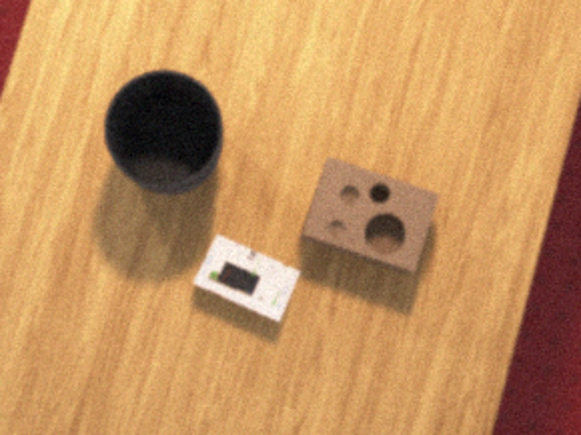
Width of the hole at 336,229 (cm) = 1.6 cm
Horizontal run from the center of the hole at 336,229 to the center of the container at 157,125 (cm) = 17.3 cm
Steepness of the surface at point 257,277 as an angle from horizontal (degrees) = 29°
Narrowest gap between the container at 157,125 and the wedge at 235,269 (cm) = 4.8 cm
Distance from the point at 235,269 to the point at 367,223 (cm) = 13.1 cm
